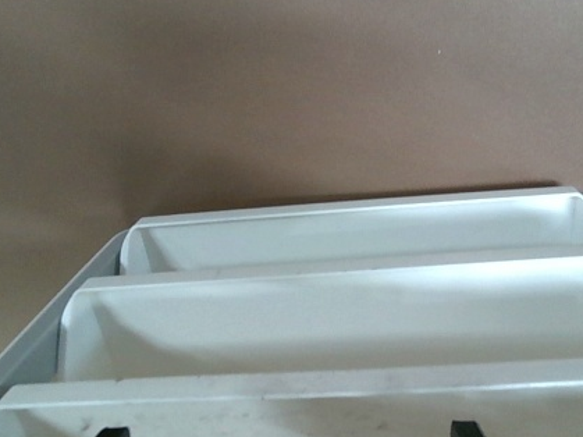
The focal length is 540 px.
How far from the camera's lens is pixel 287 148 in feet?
0.996

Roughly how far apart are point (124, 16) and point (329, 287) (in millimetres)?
173

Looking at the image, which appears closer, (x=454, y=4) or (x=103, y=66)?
(x=454, y=4)

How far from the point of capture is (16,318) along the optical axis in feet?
1.249

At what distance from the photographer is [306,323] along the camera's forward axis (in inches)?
9.81

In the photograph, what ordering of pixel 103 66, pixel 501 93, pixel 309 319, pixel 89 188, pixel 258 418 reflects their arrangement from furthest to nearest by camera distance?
pixel 89 188, pixel 103 66, pixel 501 93, pixel 309 319, pixel 258 418

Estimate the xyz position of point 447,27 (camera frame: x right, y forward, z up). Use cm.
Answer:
(7.8, 26.5, 9.5)

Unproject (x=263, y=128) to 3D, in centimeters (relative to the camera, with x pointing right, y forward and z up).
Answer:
(-1.5, 30.0, 4.9)

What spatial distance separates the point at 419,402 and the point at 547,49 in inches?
7.56

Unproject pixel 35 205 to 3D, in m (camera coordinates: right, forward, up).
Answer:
(-0.156, 0.339, 0.008)

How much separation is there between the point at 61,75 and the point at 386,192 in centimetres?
18.9

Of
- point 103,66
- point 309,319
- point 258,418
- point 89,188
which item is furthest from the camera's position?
point 89,188

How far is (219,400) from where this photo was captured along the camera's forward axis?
0.185 metres

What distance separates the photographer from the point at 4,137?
0.321 metres

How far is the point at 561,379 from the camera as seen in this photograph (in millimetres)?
167

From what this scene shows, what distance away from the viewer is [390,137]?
0.963ft

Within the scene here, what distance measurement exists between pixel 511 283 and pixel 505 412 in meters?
0.073

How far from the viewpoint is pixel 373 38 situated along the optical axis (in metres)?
0.272

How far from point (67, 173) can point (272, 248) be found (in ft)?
0.423

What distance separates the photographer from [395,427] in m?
0.179

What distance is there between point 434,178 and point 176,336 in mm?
162

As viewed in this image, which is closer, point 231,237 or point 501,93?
point 501,93

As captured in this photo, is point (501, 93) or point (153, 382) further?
point (501, 93)
